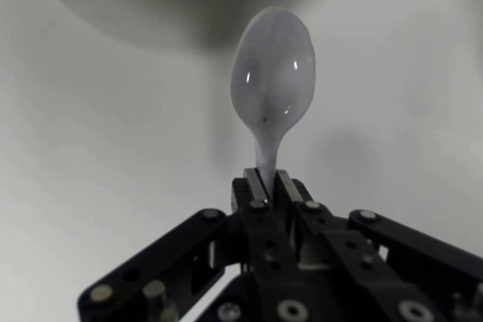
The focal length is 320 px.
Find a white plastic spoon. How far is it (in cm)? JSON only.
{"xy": [274, 71], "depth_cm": 15.5}
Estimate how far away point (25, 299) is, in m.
0.268
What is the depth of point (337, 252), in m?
0.091
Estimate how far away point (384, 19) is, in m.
0.217
